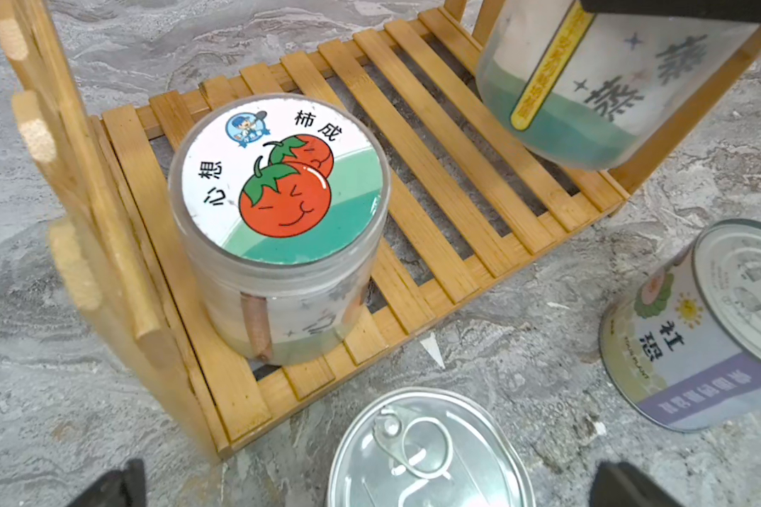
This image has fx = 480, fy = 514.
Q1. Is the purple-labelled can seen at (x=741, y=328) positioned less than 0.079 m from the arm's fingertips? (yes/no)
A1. No.

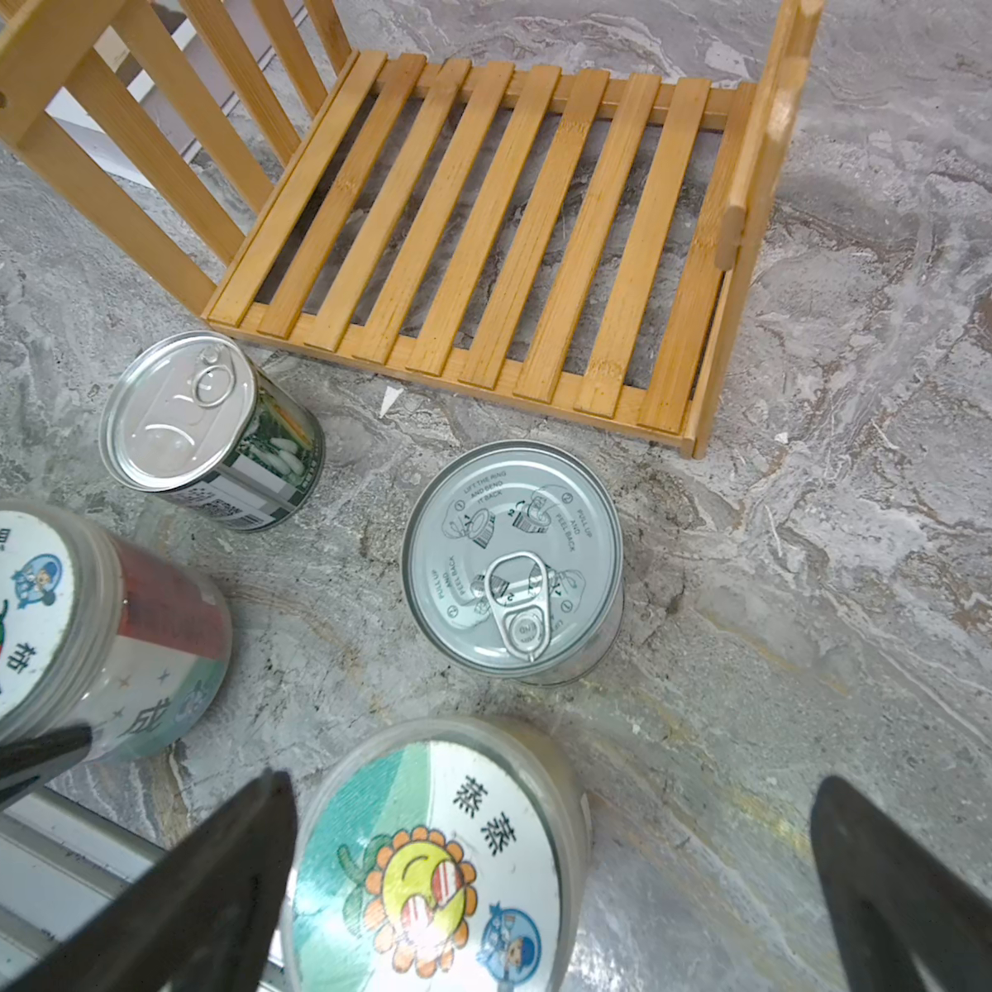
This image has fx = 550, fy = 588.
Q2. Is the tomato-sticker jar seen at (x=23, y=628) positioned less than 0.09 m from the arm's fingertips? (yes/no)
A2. No.

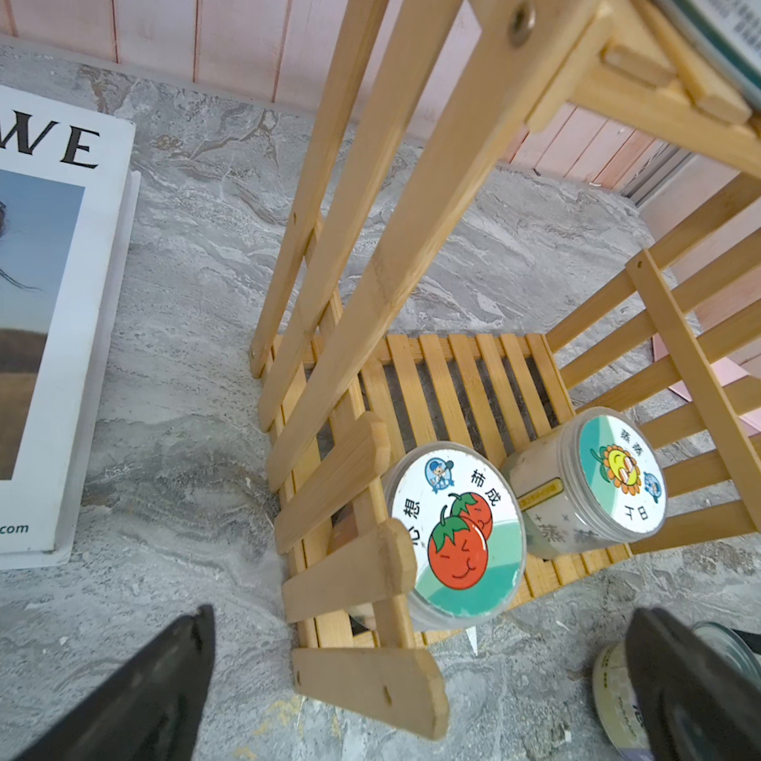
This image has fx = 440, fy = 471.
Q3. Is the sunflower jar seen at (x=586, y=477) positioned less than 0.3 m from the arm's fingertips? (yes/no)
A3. Yes.

